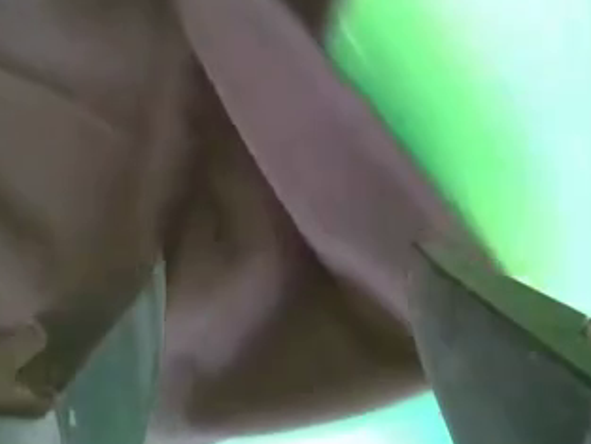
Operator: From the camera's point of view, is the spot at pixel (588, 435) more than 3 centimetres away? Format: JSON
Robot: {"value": true}
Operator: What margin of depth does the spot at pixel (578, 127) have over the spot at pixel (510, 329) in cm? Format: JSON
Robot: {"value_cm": 11.6}
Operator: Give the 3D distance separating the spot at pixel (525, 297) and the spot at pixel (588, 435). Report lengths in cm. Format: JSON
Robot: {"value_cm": 2.3}
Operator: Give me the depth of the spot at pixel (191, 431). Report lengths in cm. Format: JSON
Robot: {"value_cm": 23.1}
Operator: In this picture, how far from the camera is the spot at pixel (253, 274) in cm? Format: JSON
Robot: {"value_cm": 21.5}
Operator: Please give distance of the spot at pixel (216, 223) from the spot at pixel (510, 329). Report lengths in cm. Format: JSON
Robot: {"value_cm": 14.7}
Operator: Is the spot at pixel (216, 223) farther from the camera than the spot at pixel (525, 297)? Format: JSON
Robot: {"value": true}
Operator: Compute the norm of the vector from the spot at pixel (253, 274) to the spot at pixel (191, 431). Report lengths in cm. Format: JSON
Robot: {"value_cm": 6.6}
